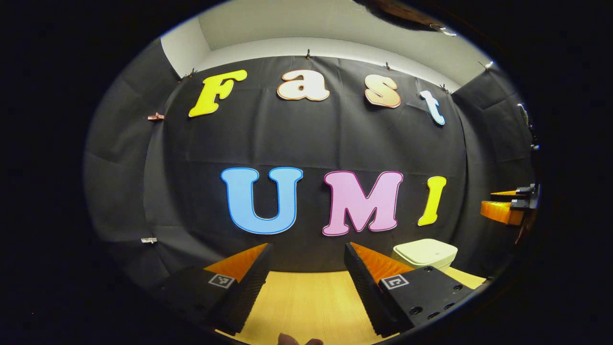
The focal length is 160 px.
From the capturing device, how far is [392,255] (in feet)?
1.351

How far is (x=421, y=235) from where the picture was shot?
593mm

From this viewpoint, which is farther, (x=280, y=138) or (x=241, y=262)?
(x=280, y=138)

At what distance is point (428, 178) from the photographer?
0.582m

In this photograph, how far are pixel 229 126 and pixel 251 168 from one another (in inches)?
8.83

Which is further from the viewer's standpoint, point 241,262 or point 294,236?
point 294,236

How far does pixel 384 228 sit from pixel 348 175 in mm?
324

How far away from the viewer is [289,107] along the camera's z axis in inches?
21.76

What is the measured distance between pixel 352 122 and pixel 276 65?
0.494 m

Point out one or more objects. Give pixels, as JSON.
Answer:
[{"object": "desktop", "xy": [307, 301]}]

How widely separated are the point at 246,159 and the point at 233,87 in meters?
0.407

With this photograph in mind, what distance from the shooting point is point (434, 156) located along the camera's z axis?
1.916 feet

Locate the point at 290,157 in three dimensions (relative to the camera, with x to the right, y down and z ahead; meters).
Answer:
(-0.062, -0.074, 0.558)

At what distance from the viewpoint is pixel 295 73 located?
1.823 ft

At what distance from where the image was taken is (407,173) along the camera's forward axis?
1.891 feet

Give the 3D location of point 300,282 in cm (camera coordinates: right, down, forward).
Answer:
(-3.2, 57.5, 55.6)

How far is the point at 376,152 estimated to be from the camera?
1.893ft
